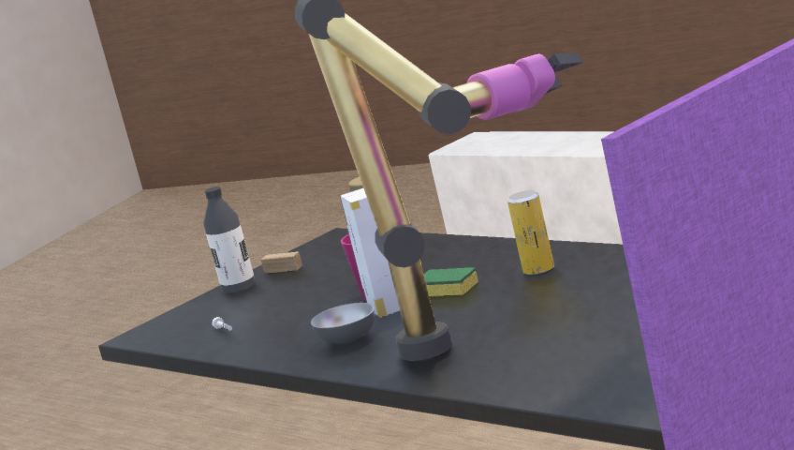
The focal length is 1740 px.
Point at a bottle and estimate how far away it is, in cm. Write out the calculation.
Pixel: (227, 244)
Endpoints: (211, 187), (239, 289)
Apparent size = √((239 - 211)² + (289 - 187)²) = 106 px
Physical size ≈ 19.4 cm
Depth = focal length × physical size / apparent size = 1740 × 19.4 / 106 = 318.5 cm
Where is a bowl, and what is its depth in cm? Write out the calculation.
Pixel: (344, 322)
Endpoints: (314, 331), (374, 316)
Apparent size = √((374 - 314)² + (331 - 316)²) = 62 px
Physical size ≈ 9.6 cm
Depth = focal length × physical size / apparent size = 1740 × 9.6 / 62 = 269.4 cm
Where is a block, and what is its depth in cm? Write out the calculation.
Pixel: (281, 262)
Endpoints: (262, 264), (301, 260)
Apparent size = √((301 - 262)² + (264 - 260)²) = 39 px
Physical size ≈ 7.5 cm
Depth = focal length × physical size / apparent size = 1740 × 7.5 / 39 = 334.6 cm
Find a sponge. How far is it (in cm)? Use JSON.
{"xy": [450, 281], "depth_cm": 286.1}
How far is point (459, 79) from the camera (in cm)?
704.6
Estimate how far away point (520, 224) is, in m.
2.845
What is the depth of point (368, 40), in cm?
245.5
